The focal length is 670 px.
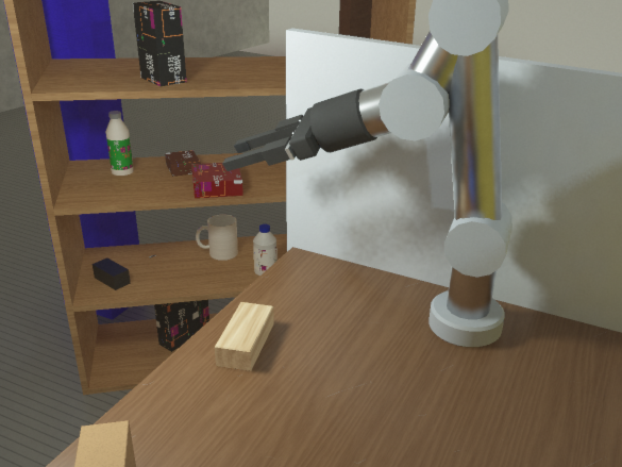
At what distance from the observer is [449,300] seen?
0.95 metres

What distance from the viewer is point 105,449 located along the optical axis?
670 mm

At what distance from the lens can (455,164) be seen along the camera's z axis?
0.85 metres

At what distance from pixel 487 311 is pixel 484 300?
0.03 metres

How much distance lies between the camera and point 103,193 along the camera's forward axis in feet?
5.65

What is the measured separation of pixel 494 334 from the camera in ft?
3.06

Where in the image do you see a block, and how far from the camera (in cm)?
(245,336), 89.7 cm

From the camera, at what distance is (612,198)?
896 mm

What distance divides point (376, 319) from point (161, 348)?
4.024 feet

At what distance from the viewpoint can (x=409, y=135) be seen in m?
0.83

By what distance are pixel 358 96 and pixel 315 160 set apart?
0.24 metres

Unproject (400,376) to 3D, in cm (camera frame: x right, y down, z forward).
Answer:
(11.9, 19.0, 87.7)

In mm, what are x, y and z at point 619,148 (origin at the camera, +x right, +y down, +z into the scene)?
(410, -113, 866)

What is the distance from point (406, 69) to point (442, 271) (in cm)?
36.6

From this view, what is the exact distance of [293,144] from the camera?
89.0 cm
